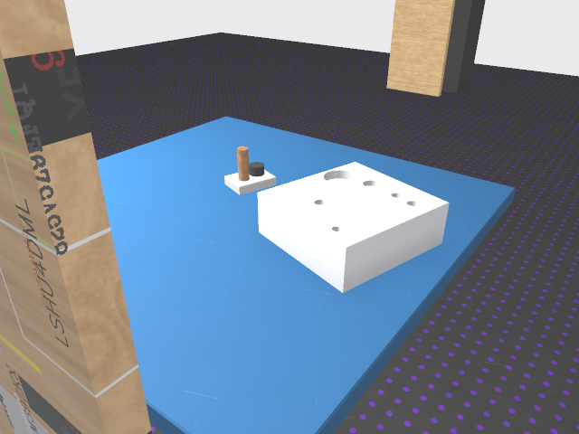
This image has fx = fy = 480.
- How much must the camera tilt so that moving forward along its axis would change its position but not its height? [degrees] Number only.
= 29
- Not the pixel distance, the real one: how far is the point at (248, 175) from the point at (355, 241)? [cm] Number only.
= 33
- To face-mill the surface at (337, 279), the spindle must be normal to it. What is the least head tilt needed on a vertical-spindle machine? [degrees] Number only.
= 90
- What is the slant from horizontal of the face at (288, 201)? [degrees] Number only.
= 0
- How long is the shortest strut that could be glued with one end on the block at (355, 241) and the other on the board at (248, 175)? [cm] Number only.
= 12
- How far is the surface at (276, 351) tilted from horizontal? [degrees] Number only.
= 0
